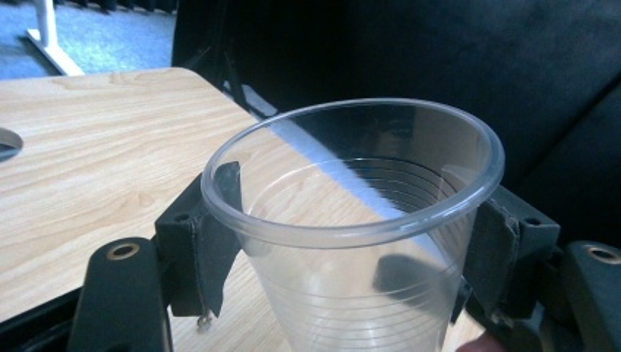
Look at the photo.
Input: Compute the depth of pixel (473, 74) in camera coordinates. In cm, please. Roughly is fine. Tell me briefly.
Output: Somewhere near 88 cm.
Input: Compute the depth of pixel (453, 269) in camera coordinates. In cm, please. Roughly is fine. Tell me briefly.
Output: Somewhere near 8 cm.
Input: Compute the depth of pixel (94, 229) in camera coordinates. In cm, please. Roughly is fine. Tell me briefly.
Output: Somewhere near 22 cm.
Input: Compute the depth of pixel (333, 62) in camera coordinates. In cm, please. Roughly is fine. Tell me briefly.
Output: Somewhere near 113 cm.
